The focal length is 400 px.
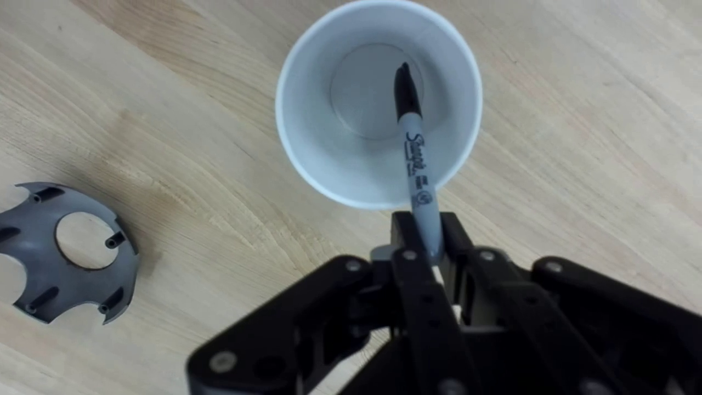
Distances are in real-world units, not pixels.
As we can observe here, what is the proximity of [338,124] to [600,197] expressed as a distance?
0.197m

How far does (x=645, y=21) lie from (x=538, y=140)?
94 mm

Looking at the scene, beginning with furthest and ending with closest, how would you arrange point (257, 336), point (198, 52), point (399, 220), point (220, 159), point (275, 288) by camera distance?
point (275, 288), point (220, 159), point (198, 52), point (399, 220), point (257, 336)

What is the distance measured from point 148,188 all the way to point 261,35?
0.143m

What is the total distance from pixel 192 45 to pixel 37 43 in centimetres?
10.8

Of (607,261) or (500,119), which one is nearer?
(500,119)

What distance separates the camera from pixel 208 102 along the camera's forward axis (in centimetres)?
28.3

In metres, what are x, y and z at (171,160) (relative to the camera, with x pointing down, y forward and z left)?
(-0.028, 0.298, 0.135)

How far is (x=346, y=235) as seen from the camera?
1.018ft

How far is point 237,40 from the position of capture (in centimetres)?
26.9

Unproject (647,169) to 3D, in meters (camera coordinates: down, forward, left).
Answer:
(-0.020, 0.283, -0.206)

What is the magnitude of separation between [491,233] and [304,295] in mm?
231

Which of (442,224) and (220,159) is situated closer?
(442,224)

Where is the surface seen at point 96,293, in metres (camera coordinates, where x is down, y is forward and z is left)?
(0.077, 0.325, 0.208)

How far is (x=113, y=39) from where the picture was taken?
272mm

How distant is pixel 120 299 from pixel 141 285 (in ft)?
0.074

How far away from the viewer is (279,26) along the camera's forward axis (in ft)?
0.866

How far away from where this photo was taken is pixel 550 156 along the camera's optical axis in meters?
0.283

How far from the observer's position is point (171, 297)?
33.6cm

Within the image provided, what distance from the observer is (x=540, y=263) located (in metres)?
0.123

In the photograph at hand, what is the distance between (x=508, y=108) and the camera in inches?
10.78

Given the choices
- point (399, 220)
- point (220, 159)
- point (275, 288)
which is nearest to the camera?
point (399, 220)

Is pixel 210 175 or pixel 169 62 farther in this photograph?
pixel 210 175
